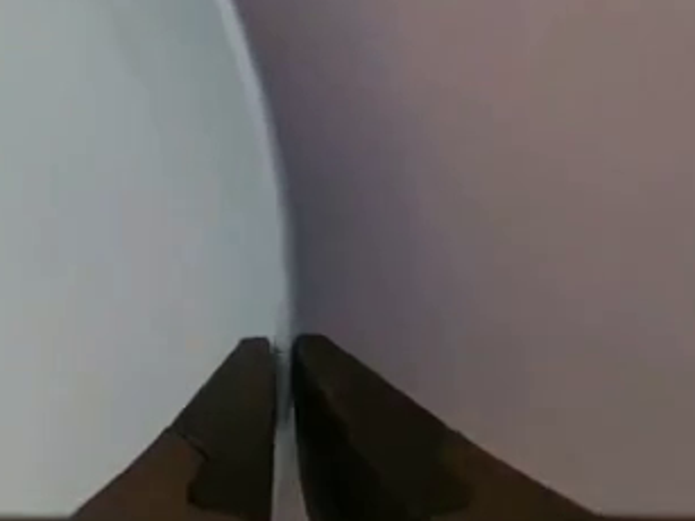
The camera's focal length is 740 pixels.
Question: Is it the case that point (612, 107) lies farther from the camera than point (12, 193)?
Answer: no

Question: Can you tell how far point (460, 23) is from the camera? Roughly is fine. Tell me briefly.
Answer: Roughly 140 millimetres from the viewpoint.

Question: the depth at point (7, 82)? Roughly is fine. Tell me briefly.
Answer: Maybe 158 millimetres.

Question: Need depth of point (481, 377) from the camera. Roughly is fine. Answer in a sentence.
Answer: I'd say 149 millimetres.

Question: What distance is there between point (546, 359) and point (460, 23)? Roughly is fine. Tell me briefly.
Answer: Roughly 64 millimetres in a straight line.

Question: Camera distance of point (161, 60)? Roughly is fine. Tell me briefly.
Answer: Approximately 146 millimetres.

